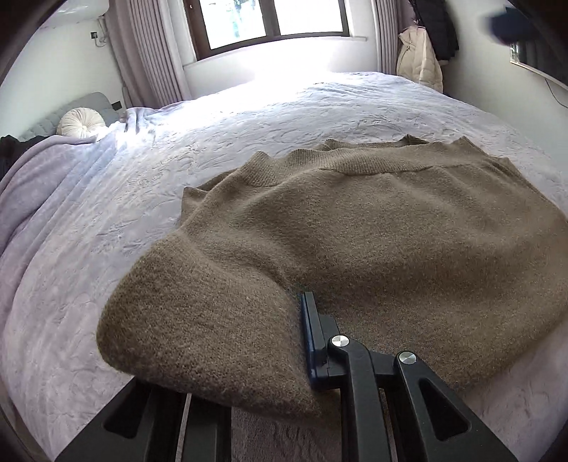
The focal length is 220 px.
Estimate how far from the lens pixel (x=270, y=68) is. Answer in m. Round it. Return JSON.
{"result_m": 1.36}
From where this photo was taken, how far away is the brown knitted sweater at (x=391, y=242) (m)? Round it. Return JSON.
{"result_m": 0.13}
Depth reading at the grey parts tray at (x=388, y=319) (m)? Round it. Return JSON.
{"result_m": null}
